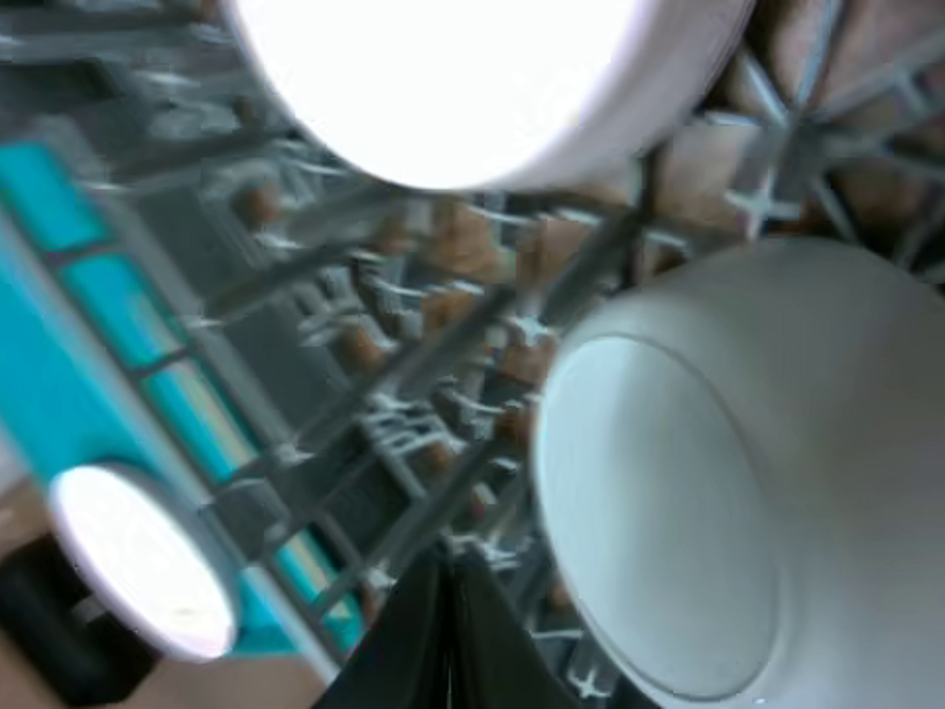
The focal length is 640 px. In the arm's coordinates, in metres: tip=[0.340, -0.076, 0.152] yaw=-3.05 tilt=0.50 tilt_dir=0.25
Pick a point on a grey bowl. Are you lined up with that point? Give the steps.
Grey bowl: pixel (786, 473)
Where the gripper would land: (666, 266)
Offset right in the picture ~ 0.043 m
Offset up in the picture ~ 0.000 m
Picture right, in the arm's axes = (cos(yaw), sin(yaw)) = (cos(-3.05), sin(-3.05)) = (-0.996, -0.091)
Picture up, in the arm's axes = (-sin(yaw), cos(yaw)) = (0.091, -0.996)
Move = offset right * picture right + offset up * picture up = 0.043 * (-0.996, -0.091) + 0.000 * (0.091, -0.996) = (-0.043, -0.004) m
New position = tip + move = (0.340, -0.076) + (-0.043, -0.004) = (0.297, -0.080) m
Distance to move = sqrt((-0.043)**2 + (-0.004)**2) = 0.043 m
Lined up (within 0.02 m)? 0.043 >= 0.02, so no
